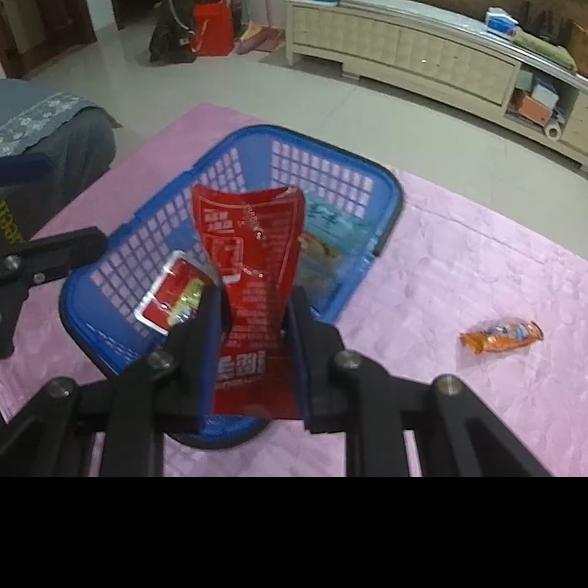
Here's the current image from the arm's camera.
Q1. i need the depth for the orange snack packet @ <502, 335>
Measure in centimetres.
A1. 29.9 cm.

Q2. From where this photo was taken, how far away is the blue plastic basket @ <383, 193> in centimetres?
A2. 28.7 cm.

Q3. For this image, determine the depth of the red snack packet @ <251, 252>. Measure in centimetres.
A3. 12.5 cm.

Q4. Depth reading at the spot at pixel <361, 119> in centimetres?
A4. 131.3 cm.

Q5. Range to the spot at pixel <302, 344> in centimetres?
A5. 9.2 cm.

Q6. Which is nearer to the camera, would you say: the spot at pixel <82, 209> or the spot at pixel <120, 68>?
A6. The spot at pixel <82, 209>.

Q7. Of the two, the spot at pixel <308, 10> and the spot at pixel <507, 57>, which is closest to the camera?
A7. The spot at pixel <507, 57>.

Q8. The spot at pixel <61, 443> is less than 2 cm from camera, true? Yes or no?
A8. No.

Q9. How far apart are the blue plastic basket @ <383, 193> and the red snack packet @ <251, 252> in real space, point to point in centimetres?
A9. 19.3 cm.

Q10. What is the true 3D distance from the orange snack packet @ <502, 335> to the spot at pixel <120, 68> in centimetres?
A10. 223.6 cm.

